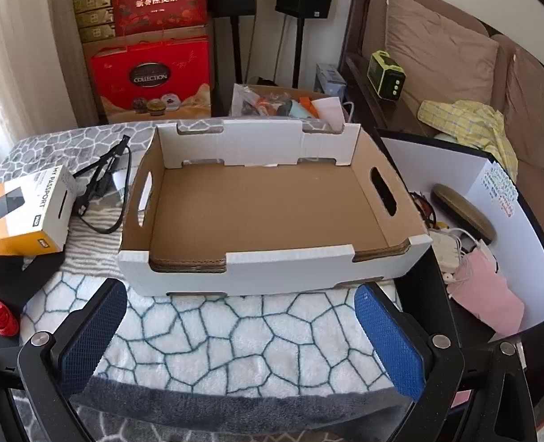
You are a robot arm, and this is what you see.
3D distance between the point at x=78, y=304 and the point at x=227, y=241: 15 centimeters
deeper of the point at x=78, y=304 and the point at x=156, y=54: the point at x=156, y=54
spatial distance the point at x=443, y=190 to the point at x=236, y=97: 58 centimeters
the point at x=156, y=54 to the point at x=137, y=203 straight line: 56 centimeters
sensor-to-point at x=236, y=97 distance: 72 centimeters
